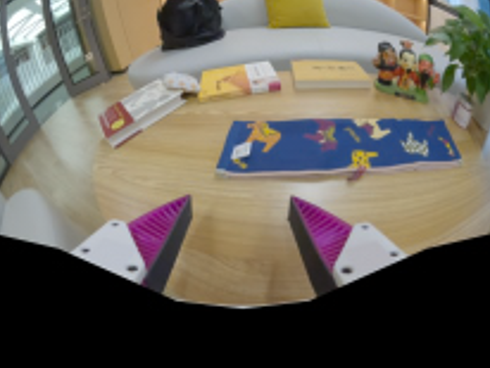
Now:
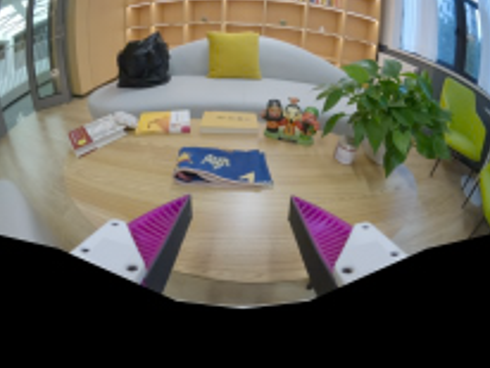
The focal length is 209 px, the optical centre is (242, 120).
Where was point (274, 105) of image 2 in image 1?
[388, 49]
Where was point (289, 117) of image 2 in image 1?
[406, 65]
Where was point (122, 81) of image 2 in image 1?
[166, 43]
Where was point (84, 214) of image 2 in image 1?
hidden
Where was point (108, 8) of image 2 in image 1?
out of view
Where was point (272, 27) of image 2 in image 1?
out of view
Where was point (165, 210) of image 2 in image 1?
on the gripper
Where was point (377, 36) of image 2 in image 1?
out of view
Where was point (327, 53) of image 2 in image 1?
hidden
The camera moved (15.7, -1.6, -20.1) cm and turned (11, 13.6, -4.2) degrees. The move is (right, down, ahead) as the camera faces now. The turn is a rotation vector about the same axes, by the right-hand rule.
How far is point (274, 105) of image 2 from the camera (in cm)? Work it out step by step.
Same point in image 1: (388, 49)
Lens distortion: too large to triangulate
Estimated depth ~ 69.7 cm
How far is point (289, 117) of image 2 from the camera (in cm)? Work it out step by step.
Same point in image 1: (406, 65)
Lens distortion: too large to triangulate
Estimated depth ~ 68.4 cm
